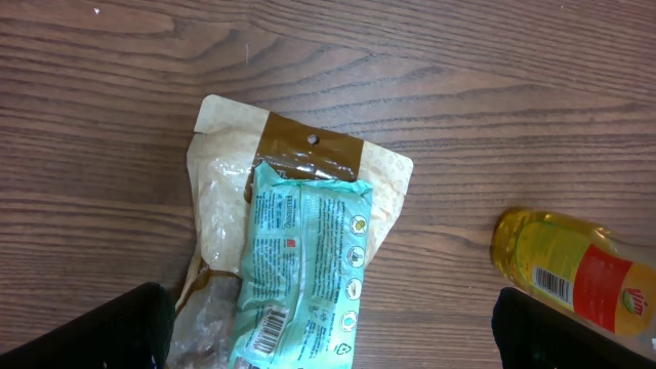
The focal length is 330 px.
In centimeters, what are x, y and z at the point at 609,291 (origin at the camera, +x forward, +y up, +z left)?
(18.8, -6.1, -16.0)

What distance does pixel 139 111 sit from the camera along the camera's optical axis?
21.6cm

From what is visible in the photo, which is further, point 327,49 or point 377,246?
point 377,246

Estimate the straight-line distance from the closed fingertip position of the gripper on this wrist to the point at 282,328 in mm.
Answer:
118

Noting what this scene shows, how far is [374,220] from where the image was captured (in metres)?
0.24

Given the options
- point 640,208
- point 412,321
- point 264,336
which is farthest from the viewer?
point 640,208

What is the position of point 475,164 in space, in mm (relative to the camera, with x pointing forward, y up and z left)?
(260, 16, -114)

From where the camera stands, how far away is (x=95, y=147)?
0.21 meters

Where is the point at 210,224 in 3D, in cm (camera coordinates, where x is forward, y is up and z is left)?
(20.5, -2.4, 7.3)

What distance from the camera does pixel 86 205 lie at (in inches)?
8.60

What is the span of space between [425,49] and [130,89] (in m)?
0.20

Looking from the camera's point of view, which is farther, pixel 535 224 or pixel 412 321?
pixel 412 321

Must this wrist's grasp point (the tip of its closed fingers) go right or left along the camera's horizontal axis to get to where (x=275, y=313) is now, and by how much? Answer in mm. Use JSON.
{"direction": "left", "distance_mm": 31}

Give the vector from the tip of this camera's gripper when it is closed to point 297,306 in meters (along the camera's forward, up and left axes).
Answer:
(0.105, -0.040, 0.018)

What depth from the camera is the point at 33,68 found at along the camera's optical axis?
0.665ft

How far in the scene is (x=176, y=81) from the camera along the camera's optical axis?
217 mm

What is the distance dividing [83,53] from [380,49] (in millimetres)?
193

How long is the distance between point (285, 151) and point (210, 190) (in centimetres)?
5.3

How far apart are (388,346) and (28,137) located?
295mm

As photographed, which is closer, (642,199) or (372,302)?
(372,302)

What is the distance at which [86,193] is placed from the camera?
0.22 meters

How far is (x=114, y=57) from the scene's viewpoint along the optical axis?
0.686 feet

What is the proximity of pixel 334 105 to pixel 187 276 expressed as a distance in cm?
15.3

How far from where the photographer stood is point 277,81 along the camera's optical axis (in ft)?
0.75

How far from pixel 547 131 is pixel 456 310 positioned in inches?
6.42

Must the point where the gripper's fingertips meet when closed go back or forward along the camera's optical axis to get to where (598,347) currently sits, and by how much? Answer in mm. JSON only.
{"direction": "back", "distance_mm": 33}

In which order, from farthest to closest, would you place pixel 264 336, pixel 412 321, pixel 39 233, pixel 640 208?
pixel 640 208 > pixel 412 321 > pixel 39 233 > pixel 264 336
